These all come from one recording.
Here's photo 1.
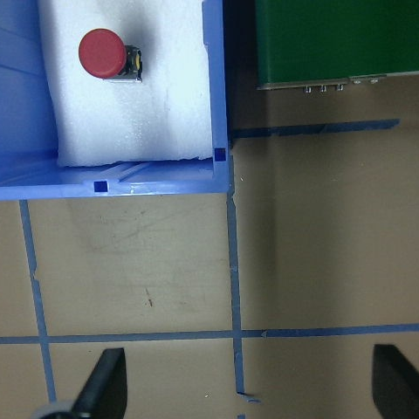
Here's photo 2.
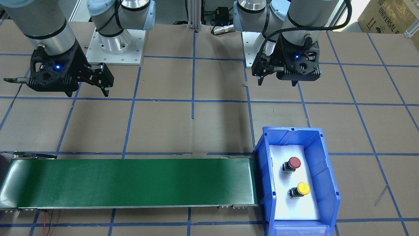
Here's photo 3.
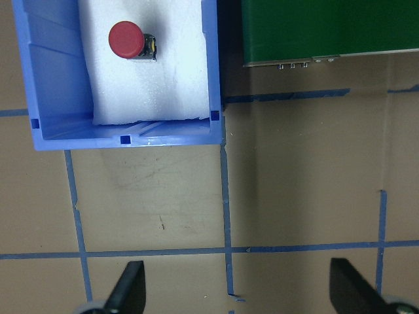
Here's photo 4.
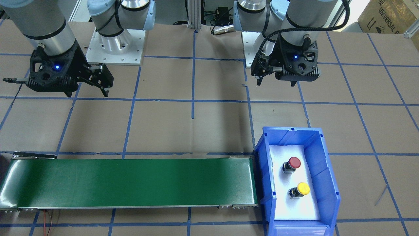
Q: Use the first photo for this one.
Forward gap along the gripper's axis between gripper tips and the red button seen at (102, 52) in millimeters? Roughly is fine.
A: 184 millimeters
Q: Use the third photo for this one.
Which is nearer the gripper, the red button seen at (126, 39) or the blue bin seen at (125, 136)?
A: the blue bin
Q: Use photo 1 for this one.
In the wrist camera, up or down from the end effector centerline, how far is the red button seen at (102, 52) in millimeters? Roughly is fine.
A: up 165 millimeters
